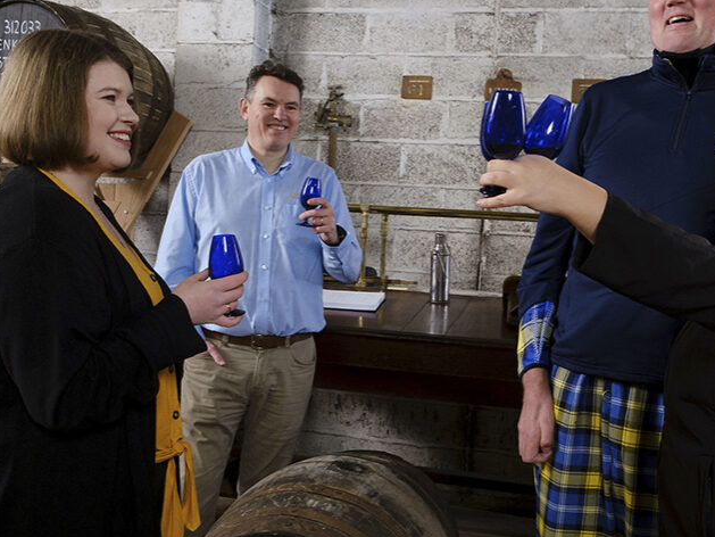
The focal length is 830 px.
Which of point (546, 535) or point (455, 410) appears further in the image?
point (455, 410)

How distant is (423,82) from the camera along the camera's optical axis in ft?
12.6

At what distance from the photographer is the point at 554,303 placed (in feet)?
6.30

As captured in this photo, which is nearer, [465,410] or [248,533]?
[248,533]

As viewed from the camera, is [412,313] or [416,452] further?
[416,452]

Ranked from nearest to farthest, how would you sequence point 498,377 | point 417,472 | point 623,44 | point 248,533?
point 248,533 → point 417,472 → point 498,377 → point 623,44

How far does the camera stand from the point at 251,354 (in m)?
2.70

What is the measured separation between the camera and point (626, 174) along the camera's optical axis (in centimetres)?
178

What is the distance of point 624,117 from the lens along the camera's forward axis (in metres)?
1.82

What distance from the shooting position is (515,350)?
8.96ft

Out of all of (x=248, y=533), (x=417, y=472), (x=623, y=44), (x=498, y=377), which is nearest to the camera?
(x=248, y=533)

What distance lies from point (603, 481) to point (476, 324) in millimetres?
1221

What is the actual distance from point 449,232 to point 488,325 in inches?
36.6

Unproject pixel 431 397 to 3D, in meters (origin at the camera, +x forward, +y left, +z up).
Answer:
(3.11, -0.28, -0.49)

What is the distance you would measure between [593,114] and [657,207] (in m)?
0.27

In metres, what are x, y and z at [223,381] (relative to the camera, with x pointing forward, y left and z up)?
(2.70, 0.43, -0.37)

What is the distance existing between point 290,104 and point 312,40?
4.15ft

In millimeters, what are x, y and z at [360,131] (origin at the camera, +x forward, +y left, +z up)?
(3908, -19, 635)

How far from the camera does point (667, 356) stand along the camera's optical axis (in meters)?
1.74

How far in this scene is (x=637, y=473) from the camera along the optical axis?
1.74 meters

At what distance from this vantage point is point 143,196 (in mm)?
3943

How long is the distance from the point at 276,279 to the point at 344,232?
28cm

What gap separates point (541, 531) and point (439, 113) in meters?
2.36
